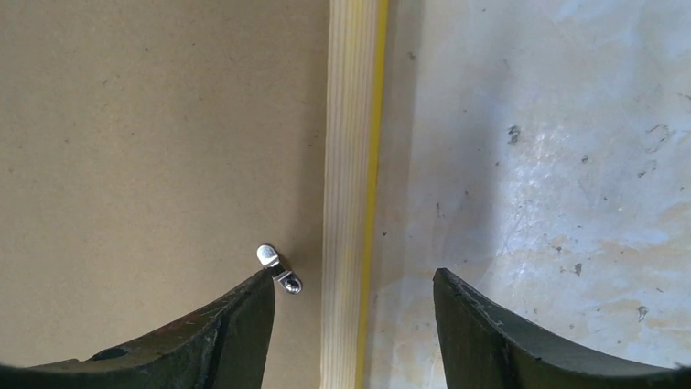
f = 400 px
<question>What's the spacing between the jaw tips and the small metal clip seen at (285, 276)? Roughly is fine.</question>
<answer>3 cm</answer>
